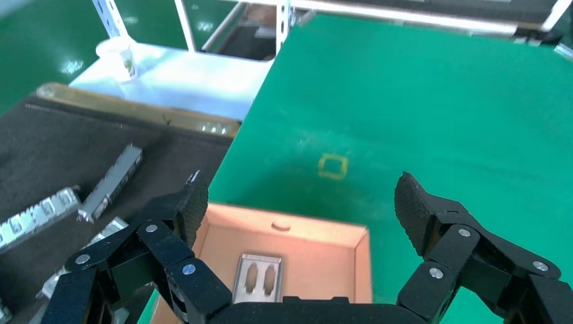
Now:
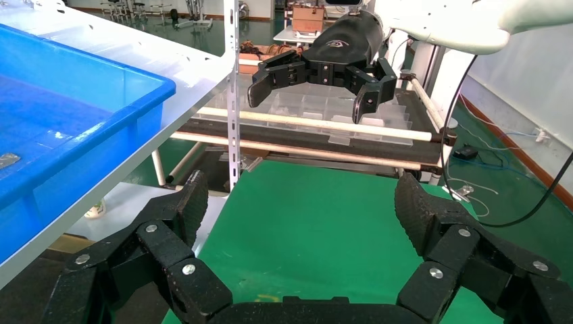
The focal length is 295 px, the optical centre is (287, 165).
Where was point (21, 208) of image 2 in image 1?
out of view
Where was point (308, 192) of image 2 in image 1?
[377, 48]
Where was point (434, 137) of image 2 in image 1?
out of view
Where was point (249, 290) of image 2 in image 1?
[312, 149]
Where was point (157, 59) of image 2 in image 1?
out of view
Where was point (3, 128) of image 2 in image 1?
out of view
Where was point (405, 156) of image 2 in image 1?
[500, 14]
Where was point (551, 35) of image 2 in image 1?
out of view
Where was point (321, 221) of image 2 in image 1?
[395, 80]
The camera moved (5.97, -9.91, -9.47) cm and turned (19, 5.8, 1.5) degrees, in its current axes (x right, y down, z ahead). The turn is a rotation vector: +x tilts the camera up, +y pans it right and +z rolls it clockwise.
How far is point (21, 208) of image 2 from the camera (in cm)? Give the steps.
In image 1: out of view, so can't triangulate
Depth by eye ≈ 21.2 cm
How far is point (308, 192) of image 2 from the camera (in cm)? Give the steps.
In image 1: (377, 48)
Lens distortion: small
Corrected for the turn = (377, 48) rotated by (-19, -5.8, -1.5) degrees = (338, 151)
Shift in y = 151 − 192 = -41 px
Pixels from centre = 151 − 165 = -14 px
Depth = (focal length × move down − pixels from centre × move ahead) / shift = (295 × (-9.91) − (-14) × (-9.47)) / (-41) = (-2923.45 − 132.58) / (-41) = -3056.03 / (-41) = 74.5 cm
